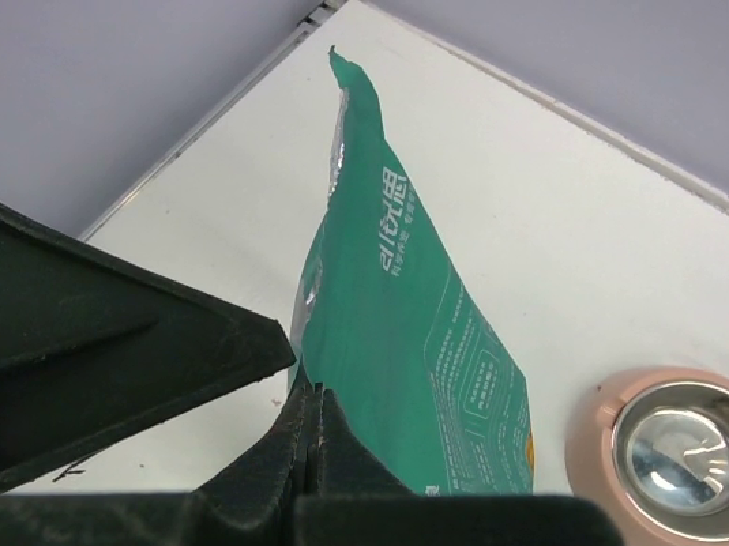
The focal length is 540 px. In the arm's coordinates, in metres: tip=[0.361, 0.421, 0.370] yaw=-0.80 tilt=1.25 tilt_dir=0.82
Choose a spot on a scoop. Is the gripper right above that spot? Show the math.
Scoop: pixel (668, 448)
Spot straight below the gripper: (385, 494)
Gap right in the picture: about 0.232 m
Gap up in the picture: about 0.029 m
Picture right, in the arm's axes = (cos(yaw), sin(yaw)) = (cos(-0.80), sin(-0.80)) = (0.697, -0.717)
Picture up, in the arm's axes = (-sin(yaw), cos(yaw)) = (0.717, 0.697)
Move = gap right * picture right + gap up * picture up = 0.232 * (0.697, -0.717) + 0.029 * (0.717, 0.697) = (0.182, -0.146) m
Target = tip + move = (0.361, 0.421) + (0.182, -0.146) = (0.543, 0.275) m
Distance to move = sqrt(0.182^2 + (-0.146)^2) = 0.233 m
Lined up (within 0.02 m)? 0.233 >= 0.02, so no
